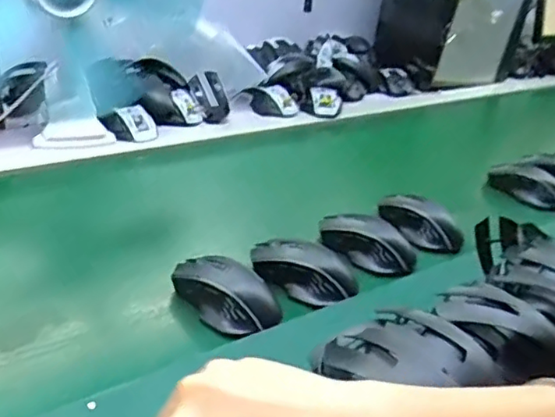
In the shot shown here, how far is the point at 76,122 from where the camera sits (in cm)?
89.0

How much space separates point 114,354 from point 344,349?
53.3cm

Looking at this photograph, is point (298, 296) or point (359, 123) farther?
point (359, 123)

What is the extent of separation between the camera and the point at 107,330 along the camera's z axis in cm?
90.6

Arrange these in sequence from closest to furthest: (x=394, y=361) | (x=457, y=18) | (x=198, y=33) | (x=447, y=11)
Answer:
(x=394, y=361) → (x=198, y=33) → (x=447, y=11) → (x=457, y=18)

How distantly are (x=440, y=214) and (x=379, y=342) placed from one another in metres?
0.344

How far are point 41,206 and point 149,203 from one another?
0.590 feet

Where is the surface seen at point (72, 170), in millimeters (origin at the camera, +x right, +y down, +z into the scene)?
(-286, -53, 853)

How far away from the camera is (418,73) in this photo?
1.457m

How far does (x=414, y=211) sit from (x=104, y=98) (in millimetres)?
507

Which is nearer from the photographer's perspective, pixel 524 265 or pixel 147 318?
pixel 524 265

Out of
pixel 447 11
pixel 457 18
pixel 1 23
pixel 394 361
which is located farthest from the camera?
pixel 457 18

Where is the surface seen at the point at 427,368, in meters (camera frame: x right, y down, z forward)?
(0.110, 0.117, 0.455)

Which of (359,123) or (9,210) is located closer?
(9,210)

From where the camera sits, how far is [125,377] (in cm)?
88.9

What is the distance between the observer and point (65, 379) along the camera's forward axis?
0.826m

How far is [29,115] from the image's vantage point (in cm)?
92.6

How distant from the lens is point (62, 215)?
0.865 m

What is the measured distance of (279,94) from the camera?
115.9 cm

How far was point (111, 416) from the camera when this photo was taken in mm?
469

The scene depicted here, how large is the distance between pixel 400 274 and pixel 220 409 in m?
0.475

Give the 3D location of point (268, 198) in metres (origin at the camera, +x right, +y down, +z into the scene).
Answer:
(-0.023, -0.025, 1.599)

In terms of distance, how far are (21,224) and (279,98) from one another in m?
0.520
